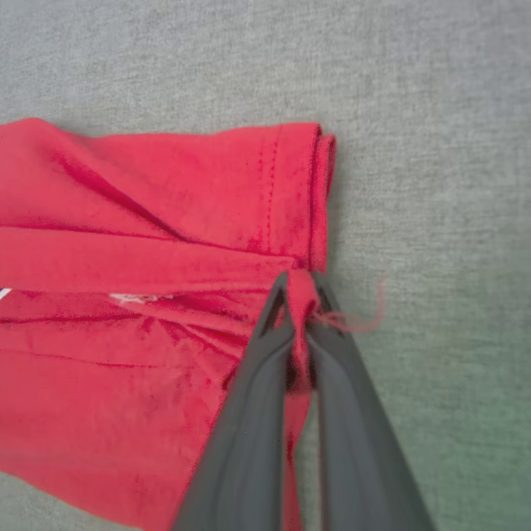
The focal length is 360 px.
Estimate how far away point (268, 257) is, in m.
0.114
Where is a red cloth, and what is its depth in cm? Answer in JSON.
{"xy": [136, 233], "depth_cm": 13.6}
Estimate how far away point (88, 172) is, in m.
0.144
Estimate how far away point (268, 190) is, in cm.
11.8
